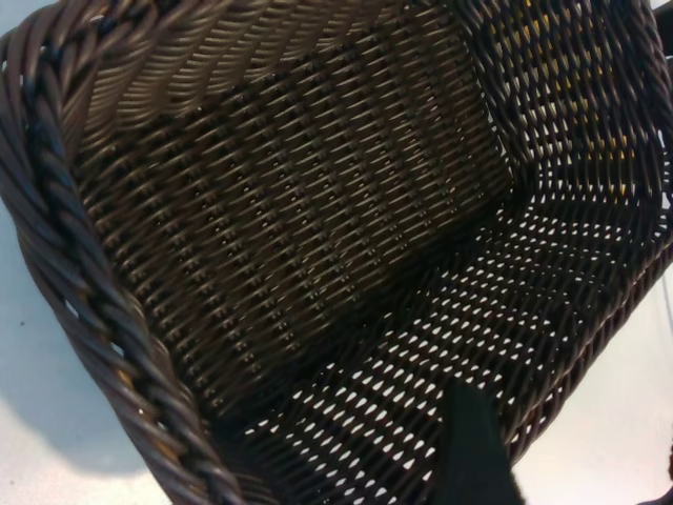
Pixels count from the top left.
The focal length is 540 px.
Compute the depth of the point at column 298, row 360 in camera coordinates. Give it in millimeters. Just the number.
186
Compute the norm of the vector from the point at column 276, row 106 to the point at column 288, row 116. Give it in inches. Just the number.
0.2
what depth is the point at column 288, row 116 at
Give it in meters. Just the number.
0.183
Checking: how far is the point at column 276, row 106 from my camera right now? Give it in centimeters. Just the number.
18.1
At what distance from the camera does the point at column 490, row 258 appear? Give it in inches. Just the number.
8.3
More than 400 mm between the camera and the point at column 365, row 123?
Nope
